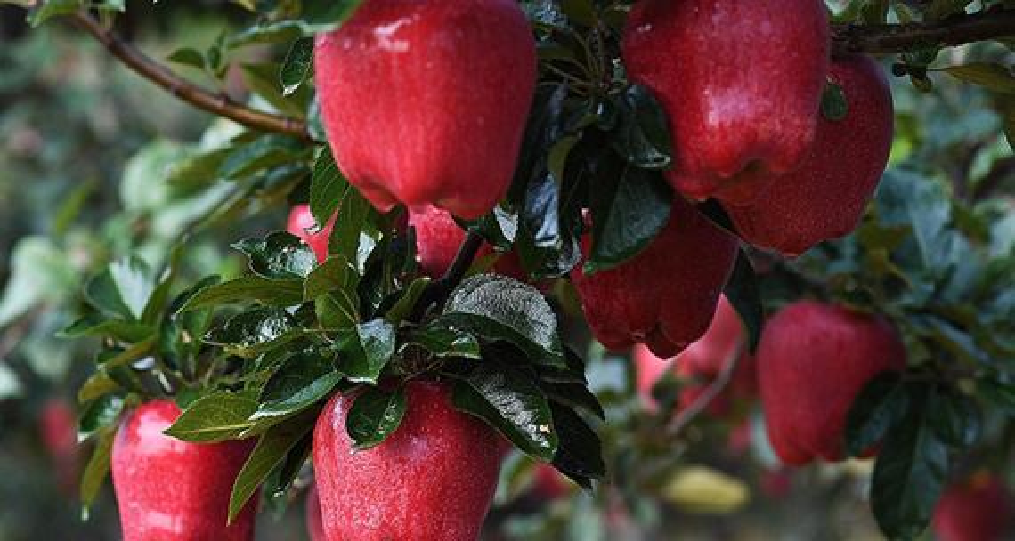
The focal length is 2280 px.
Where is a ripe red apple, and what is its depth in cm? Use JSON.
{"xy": [827, 169], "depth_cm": 82.1}
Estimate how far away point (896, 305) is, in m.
1.200
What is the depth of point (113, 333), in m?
1.014
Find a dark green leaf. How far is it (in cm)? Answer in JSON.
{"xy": [510, 408], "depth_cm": 81.2}
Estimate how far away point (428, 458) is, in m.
0.812
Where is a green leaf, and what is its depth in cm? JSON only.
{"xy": [506, 315], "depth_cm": 82.6}
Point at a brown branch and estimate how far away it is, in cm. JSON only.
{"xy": [187, 86], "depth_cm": 106.6}
